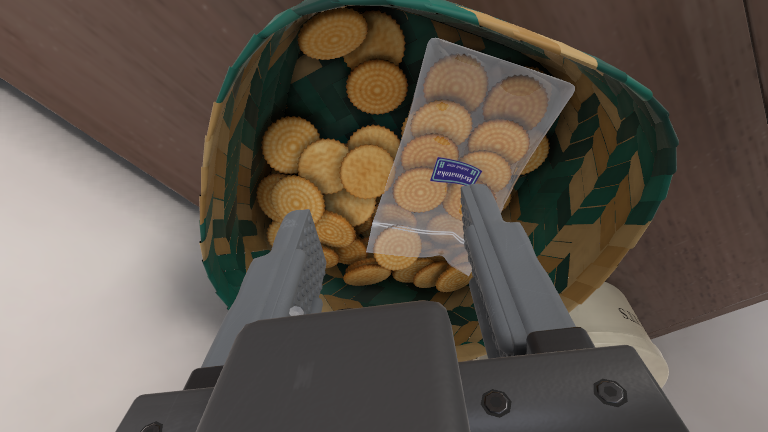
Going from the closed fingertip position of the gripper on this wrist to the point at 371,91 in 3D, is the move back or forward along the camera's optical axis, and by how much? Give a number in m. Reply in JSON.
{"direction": "forward", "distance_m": 0.117}

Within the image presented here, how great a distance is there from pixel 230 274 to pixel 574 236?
10.36 inches

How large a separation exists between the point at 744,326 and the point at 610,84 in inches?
23.57

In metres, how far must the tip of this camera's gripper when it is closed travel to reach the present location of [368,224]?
0.18

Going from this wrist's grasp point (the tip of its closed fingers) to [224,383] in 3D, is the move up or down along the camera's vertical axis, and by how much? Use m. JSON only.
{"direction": "down", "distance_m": 0.017}

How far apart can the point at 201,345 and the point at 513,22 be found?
0.33 m

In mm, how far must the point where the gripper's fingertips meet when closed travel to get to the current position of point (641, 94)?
134

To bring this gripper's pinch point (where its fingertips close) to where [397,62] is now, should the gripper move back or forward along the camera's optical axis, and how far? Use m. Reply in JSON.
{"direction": "forward", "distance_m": 0.108}

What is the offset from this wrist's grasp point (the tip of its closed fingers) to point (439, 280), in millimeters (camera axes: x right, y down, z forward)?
(49, 55, 197)

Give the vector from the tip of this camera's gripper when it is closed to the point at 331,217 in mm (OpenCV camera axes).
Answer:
(-43, -3, 144)

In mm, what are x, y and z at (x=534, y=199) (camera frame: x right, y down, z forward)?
(129, -14, 333)

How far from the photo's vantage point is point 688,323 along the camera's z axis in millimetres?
500

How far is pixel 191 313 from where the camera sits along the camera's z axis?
313 mm

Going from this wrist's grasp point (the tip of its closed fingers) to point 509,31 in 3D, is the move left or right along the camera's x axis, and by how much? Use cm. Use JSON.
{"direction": "right", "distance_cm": 4.9}

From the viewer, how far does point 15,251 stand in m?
0.24

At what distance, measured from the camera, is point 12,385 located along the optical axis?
0.693 feet

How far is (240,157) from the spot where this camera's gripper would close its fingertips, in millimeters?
149

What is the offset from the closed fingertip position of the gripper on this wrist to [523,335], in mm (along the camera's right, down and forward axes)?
(29, 22, -73)

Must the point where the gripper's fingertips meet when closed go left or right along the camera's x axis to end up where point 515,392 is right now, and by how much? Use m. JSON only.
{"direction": "right", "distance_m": 0.020}

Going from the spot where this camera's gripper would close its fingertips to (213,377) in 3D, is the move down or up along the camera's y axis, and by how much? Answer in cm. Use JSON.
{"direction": "down", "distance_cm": 3.2}
